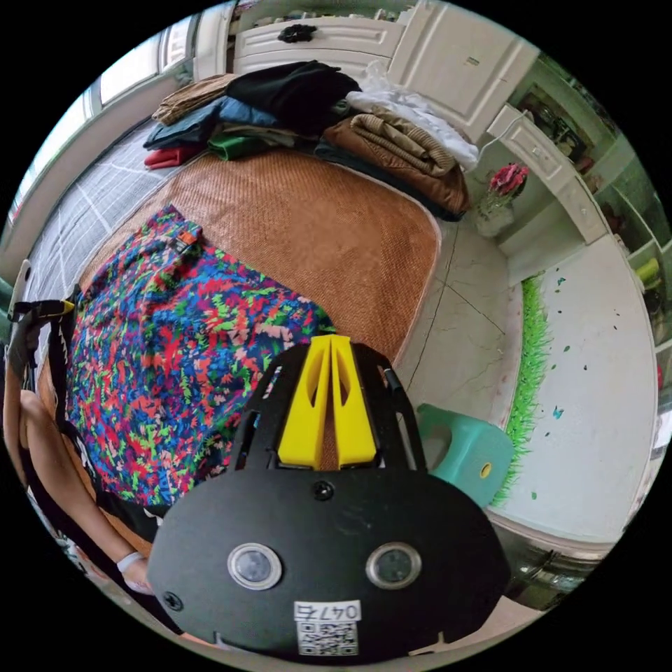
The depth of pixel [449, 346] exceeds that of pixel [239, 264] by 79.7 cm.
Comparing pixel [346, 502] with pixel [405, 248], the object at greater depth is pixel [405, 248].
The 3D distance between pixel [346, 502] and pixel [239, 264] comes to 38.7 cm.
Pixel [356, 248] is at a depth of 38.2 cm.
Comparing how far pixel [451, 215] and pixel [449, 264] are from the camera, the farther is pixel [449, 264].
